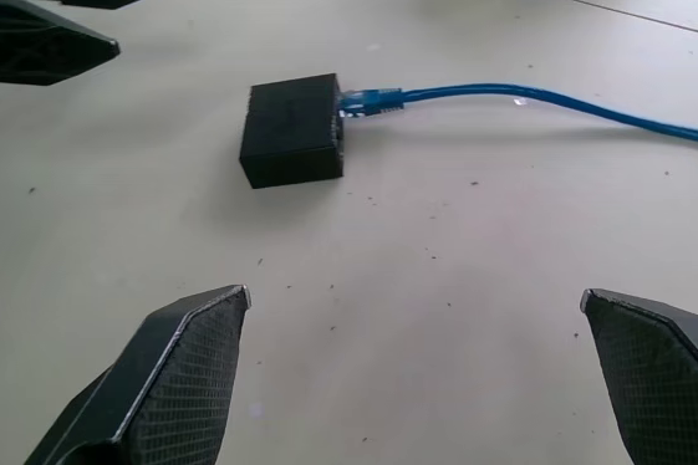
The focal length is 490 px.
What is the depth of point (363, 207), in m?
0.224
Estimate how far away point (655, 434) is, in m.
0.076
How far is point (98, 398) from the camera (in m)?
0.062
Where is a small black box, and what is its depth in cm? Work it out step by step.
Pixel: (291, 144)
Edges: (242, 137), (341, 125)
Span in the image = sqrt((341 - 242)**2 + (137 - 125)**2) = 100 px
Actual span ~ 4.6 cm
Distance from the camera = focal length * actual span / span in the image = 490 * 4.6 / 100 = 22.5 cm
